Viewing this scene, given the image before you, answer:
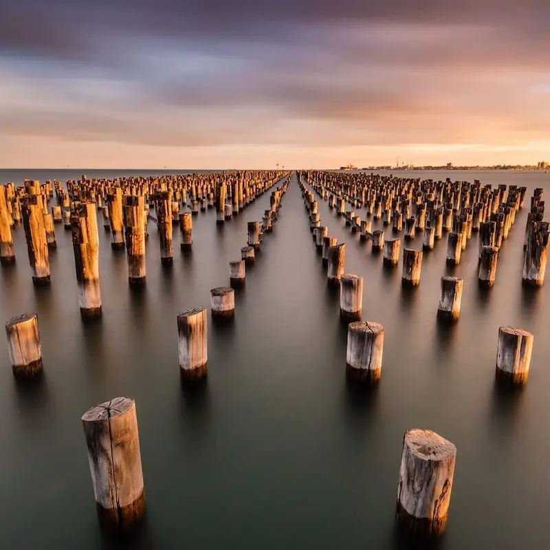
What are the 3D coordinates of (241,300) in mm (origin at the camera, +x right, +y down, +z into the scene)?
(-744, 575, 9016)

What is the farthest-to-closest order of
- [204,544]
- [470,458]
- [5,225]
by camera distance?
[5,225]
[470,458]
[204,544]

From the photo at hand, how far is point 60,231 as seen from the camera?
18.1 meters

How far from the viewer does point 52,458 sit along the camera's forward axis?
4.25 metres

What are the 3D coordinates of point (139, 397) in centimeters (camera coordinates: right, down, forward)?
(-179, 160, 532)

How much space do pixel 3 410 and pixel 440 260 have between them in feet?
38.4

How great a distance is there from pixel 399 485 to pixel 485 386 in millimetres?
3066

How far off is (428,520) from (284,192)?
138 feet

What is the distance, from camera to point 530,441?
4598 mm

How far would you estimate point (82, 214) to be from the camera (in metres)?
6.95

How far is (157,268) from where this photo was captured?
11953mm

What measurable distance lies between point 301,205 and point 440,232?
1617 centimetres

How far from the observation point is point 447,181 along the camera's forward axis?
46.4m

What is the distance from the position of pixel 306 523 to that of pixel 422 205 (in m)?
16.7

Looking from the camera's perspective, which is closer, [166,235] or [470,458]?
[470,458]

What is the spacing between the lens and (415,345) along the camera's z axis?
6.96m

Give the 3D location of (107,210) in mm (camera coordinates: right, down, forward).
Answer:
(-7188, -2790, 17359)

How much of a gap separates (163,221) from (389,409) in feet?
27.0

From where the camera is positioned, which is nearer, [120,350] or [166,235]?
[120,350]

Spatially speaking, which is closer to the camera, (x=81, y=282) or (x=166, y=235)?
(x=81, y=282)

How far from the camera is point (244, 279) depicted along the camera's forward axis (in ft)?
34.3

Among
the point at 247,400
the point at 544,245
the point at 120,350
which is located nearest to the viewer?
the point at 247,400

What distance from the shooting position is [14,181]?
2763 inches
